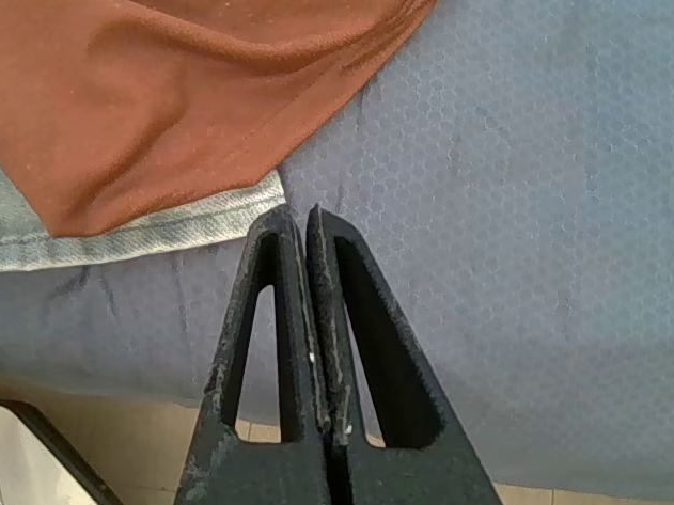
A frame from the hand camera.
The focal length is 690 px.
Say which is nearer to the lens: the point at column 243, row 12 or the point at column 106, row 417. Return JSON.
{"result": "point at column 243, row 12"}
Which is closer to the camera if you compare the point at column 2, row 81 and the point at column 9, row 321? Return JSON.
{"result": "point at column 2, row 81"}
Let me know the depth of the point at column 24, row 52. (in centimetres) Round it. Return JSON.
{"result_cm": 31}
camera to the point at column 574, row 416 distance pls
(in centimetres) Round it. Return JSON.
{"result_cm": 39}
